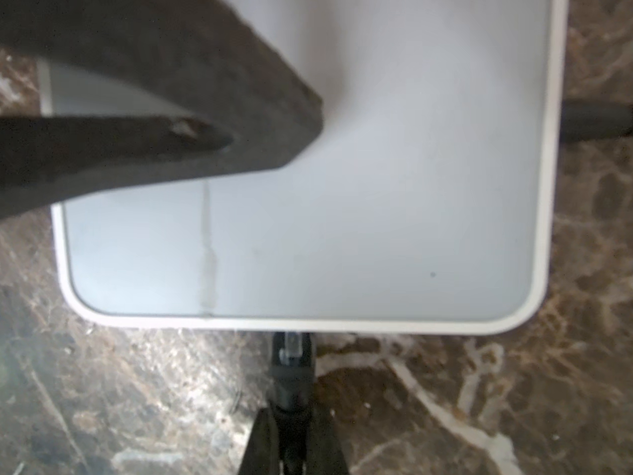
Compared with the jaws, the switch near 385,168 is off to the right.
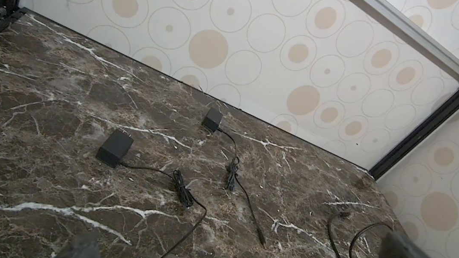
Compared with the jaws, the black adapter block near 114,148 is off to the left.
